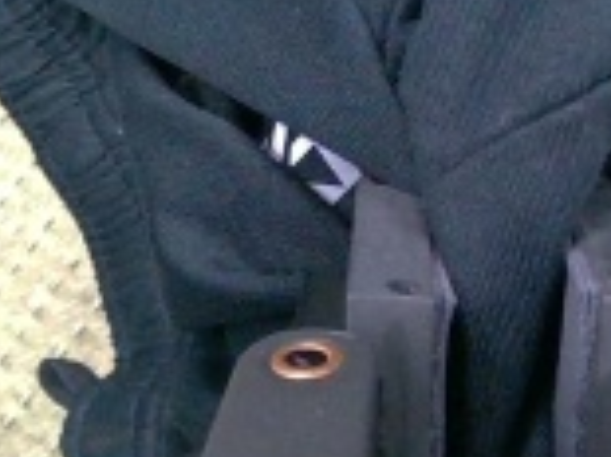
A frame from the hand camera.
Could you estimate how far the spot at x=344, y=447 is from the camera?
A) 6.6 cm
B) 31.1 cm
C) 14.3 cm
A
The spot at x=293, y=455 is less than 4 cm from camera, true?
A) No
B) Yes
A
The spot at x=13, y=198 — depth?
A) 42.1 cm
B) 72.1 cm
A
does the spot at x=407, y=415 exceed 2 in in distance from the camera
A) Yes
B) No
A
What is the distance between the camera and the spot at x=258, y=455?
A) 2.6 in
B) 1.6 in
A
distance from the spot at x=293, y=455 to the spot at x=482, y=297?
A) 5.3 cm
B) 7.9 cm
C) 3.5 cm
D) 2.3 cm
C
